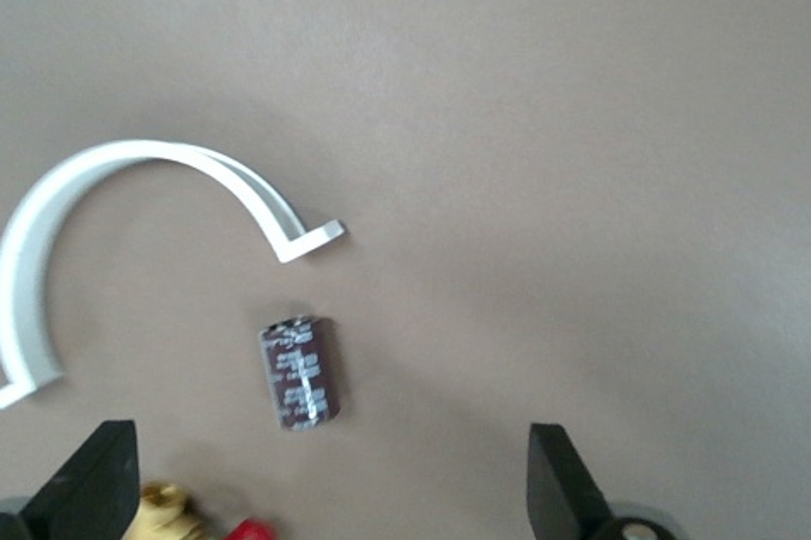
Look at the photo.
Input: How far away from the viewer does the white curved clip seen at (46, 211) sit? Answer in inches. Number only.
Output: 13.1
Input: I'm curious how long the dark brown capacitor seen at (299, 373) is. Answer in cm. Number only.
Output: 4.9
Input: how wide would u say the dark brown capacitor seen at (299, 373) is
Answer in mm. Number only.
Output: 27
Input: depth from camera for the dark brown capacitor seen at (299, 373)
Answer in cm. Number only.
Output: 30.1
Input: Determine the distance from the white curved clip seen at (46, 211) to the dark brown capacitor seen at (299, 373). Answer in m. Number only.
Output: 0.154
